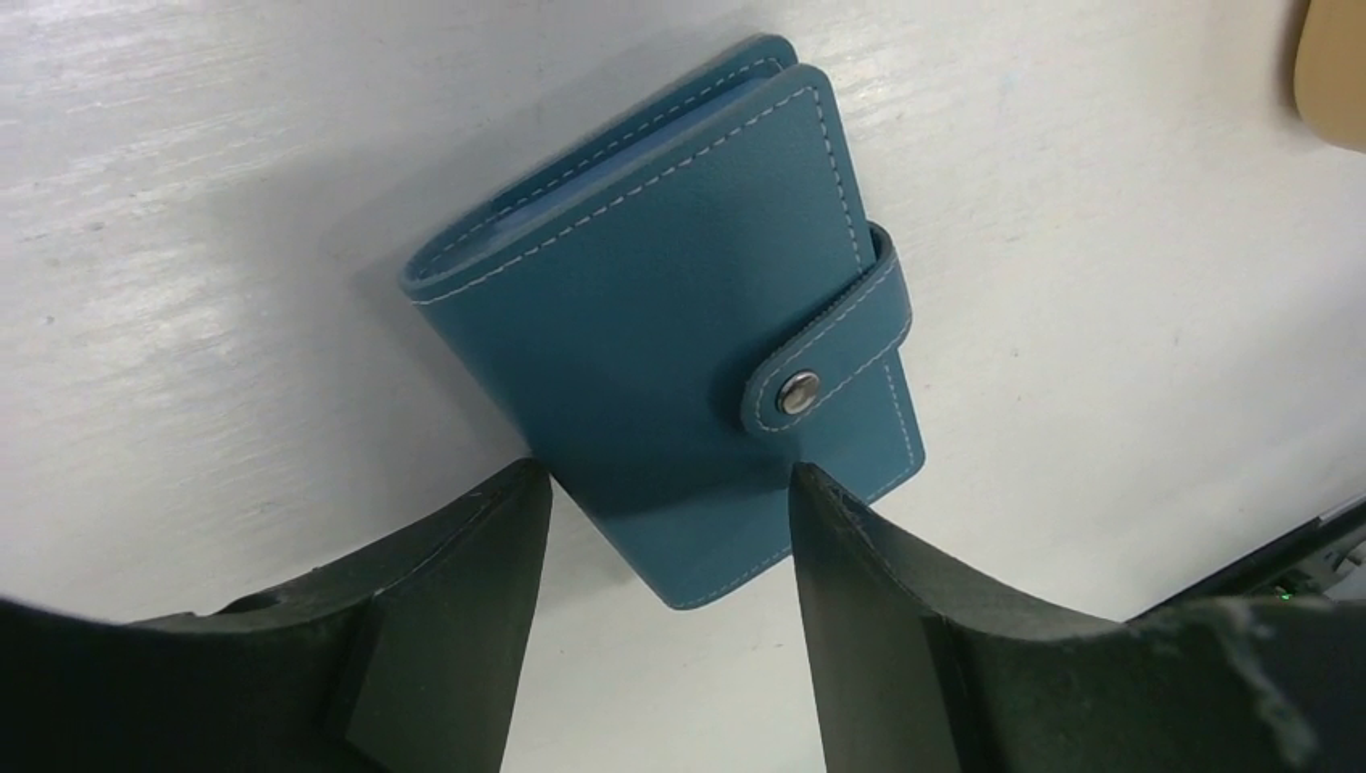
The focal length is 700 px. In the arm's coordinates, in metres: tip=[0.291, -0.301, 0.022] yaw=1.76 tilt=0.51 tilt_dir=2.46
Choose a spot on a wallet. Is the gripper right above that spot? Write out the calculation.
Wallet: pixel (666, 305)
Spot straight below the gripper: (670, 471)
Offset right in the picture: about -0.002 m
Offset up in the picture: about 0.042 m
Picture right, in the arm's axes = (cos(yaw), sin(yaw)) = (cos(1.76), sin(1.76)) = (-0.188, 0.982)
Picture up, in the arm's axes = (-sin(yaw), cos(yaw)) = (-0.982, -0.188)
Move = offset right * picture right + offset up * picture up = -0.002 * (-0.188, 0.982) + 0.042 * (-0.982, -0.188) = (-0.041, -0.010) m
Target = tip + move = (0.291, -0.301) + (-0.041, -0.010) = (0.250, -0.311) m
Distance to move = sqrt((-0.041)^2 + (-0.010)^2) = 0.042 m
Lined up (within 0.02 m)? 0.042 >= 0.02, so no
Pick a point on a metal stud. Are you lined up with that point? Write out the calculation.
Metal stud: pixel (799, 390)
Spot straight below the gripper: (670, 471)
Offset right in the picture: about 0.024 m
Offset up in the picture: about 0.022 m
Picture right, in the arm's axes = (cos(yaw), sin(yaw)) = (cos(1.76), sin(1.76)) = (-0.188, 0.982)
Picture up, in the arm's axes = (-sin(yaw), cos(yaw)) = (-0.982, -0.188)
Move = offset right * picture right + offset up * picture up = 0.024 * (-0.188, 0.982) + 0.022 * (-0.982, -0.188) = (-0.026, 0.019) m
Target = tip + move = (0.291, -0.301) + (-0.026, 0.019) = (0.265, -0.282) m
Distance to move = sqrt((-0.026)^2 + 0.019^2) = 0.032 m
Lined up (within 0.02 m)? 0.032 >= 0.02, so no
